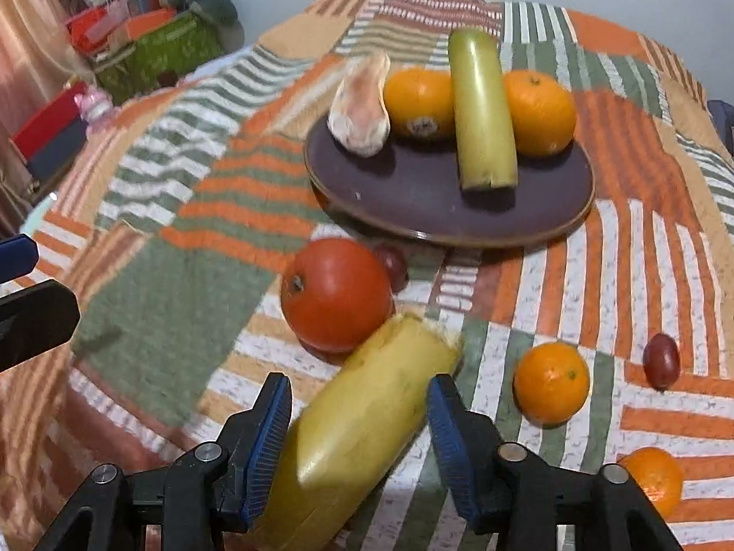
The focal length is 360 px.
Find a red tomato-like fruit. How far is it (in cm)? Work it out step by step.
Location: (335, 295)
Edges: (293, 331), (375, 256)
Apparent size = √((375 − 293)² + (331 − 256)²) = 111 px
True size ≈ 4.6 cm
Distance from the camera = focal length × true size / apparent size = 360 × 4.6 / 111 = 14.9 cm
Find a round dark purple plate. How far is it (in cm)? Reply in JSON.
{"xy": [406, 190], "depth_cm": 20.9}
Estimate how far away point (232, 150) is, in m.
0.263
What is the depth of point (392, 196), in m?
0.206
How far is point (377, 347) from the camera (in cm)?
12.9
